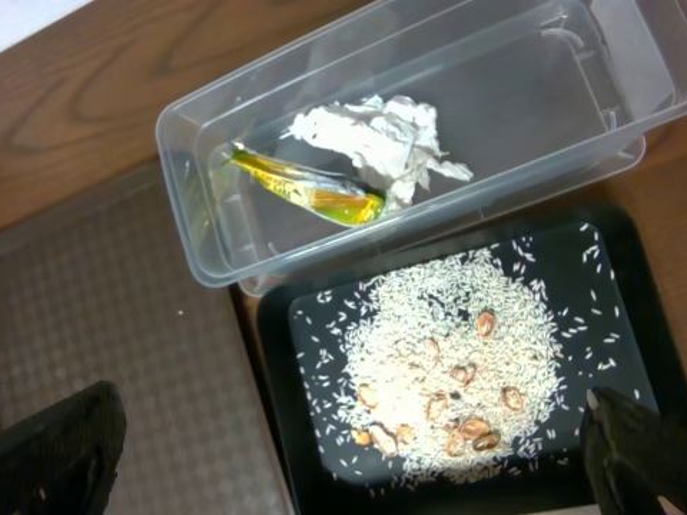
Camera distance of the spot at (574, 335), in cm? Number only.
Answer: 33.0
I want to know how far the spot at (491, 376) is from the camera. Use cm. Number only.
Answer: 34.3
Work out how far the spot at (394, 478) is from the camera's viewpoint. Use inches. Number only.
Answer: 14.0
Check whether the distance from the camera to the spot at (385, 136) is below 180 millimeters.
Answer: no
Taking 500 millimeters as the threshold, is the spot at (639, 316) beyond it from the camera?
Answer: no
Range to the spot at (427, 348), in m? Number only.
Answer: 0.356
